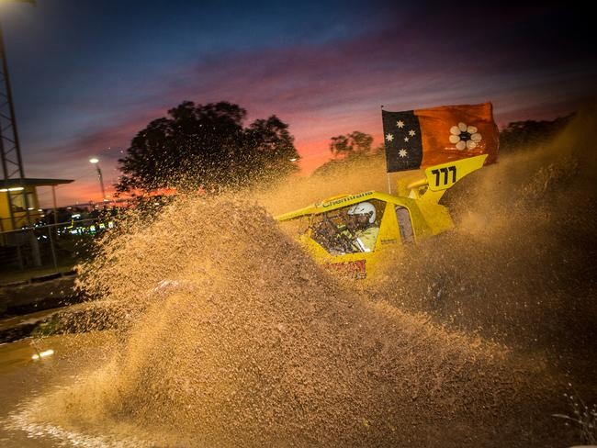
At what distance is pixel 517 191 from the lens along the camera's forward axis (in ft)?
21.8

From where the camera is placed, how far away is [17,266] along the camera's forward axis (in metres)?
15.9

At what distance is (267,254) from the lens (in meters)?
3.43

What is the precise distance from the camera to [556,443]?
2.37 metres

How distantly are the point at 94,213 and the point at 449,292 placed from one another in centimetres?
1769

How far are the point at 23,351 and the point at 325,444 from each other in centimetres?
526

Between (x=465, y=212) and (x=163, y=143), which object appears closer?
(x=465, y=212)

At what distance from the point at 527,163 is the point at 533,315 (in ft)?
14.2

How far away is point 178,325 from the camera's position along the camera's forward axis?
11.4 ft

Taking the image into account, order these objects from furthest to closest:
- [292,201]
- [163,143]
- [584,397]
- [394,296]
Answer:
1. [163,143]
2. [292,201]
3. [394,296]
4. [584,397]

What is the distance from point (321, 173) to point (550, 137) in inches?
227

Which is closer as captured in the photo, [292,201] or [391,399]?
[391,399]

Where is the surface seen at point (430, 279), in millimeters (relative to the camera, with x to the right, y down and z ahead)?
(1697, 715, 5102)

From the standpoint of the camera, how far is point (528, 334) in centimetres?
390

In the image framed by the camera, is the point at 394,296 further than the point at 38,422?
Yes

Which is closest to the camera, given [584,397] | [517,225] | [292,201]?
[584,397]

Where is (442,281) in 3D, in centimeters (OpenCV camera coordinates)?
(184, 73, 506)

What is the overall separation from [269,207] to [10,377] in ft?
18.8

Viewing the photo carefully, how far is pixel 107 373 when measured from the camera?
4.24 metres

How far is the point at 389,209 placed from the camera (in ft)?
17.2

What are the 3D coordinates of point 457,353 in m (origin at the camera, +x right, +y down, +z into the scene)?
(1.30, 1.06, 3.24)

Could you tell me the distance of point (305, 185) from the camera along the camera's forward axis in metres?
10.2

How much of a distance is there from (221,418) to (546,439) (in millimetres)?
2205
